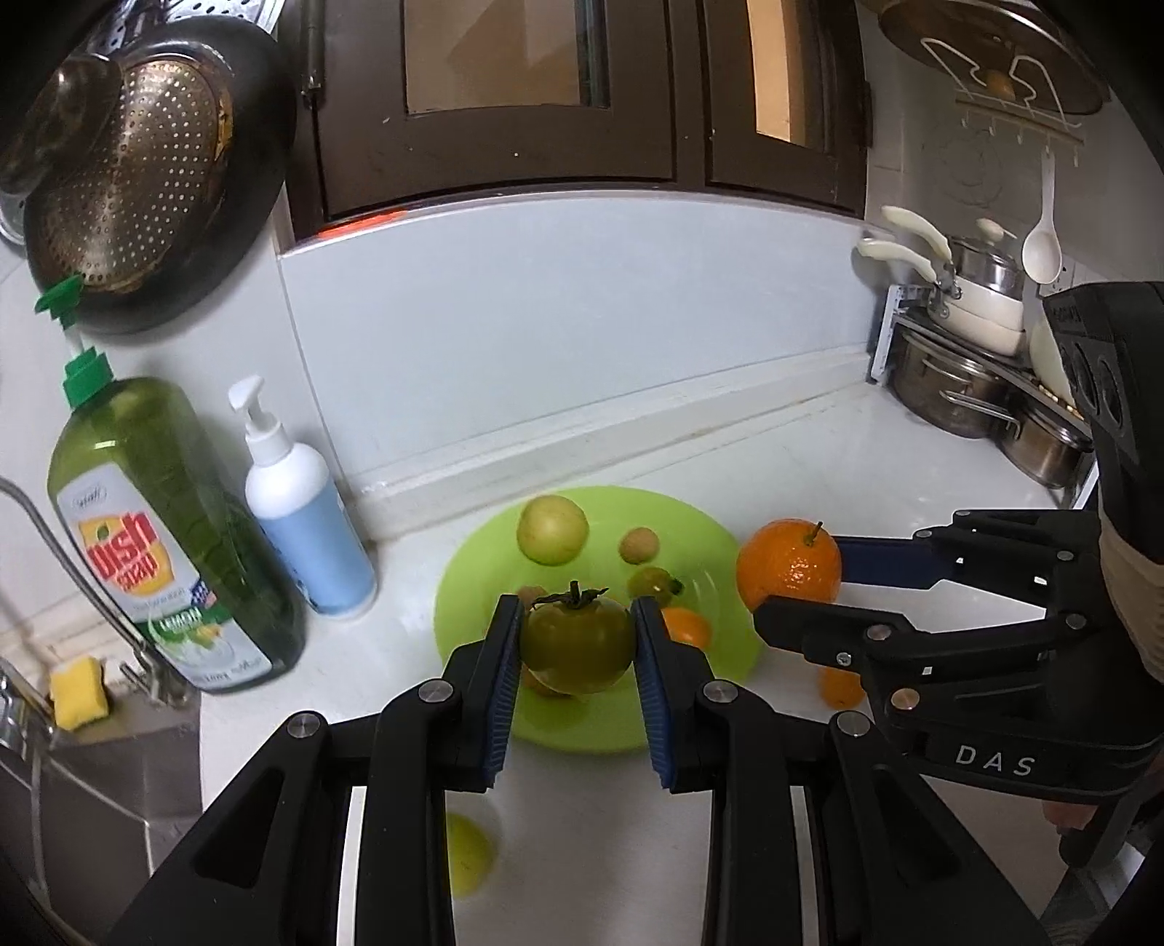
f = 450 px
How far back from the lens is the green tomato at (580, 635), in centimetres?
10.2 cm or so.
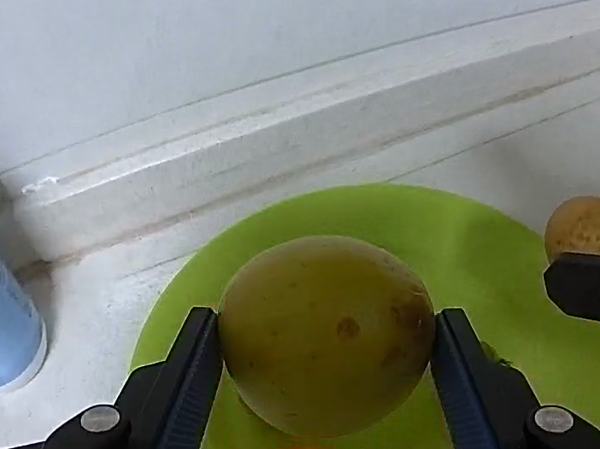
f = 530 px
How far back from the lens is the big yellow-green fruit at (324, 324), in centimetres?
9.8 cm or so.
